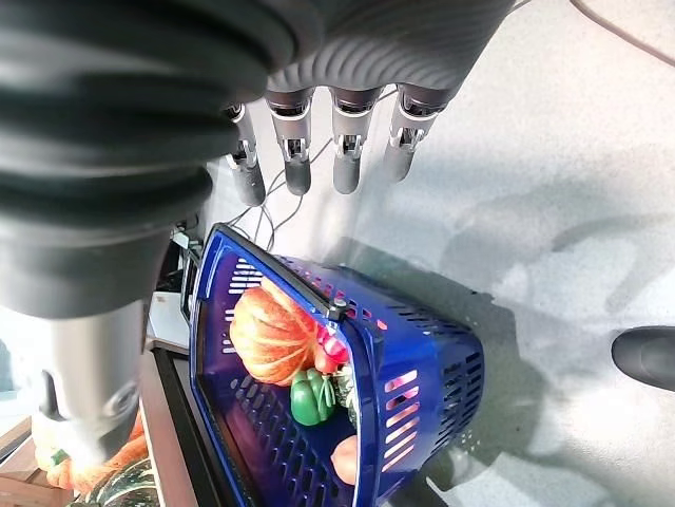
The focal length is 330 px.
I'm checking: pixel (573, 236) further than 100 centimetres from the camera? Nope
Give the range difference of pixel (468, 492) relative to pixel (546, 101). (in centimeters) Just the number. 10.6
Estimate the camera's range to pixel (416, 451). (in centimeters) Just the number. 38.5
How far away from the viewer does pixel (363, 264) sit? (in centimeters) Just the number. 82.5
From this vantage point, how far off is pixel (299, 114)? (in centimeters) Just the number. 13.9
